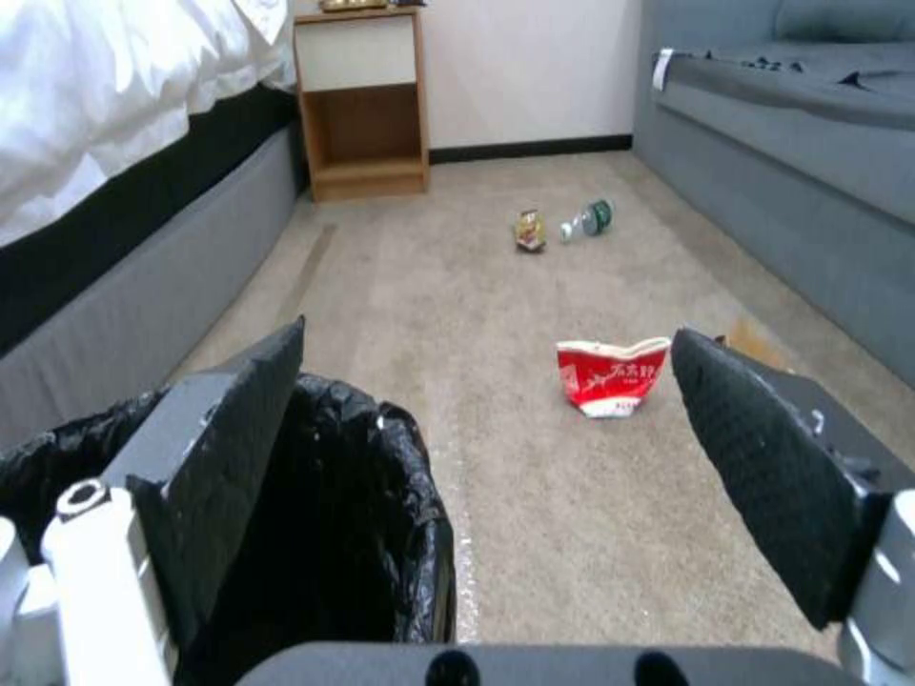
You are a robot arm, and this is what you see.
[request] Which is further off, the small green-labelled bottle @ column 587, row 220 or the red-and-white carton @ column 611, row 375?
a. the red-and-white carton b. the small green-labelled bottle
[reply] b.
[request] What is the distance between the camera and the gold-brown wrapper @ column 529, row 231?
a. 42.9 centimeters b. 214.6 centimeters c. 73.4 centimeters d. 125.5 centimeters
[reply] d.
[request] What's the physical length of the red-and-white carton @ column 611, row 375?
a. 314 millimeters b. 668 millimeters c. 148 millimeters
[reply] c.
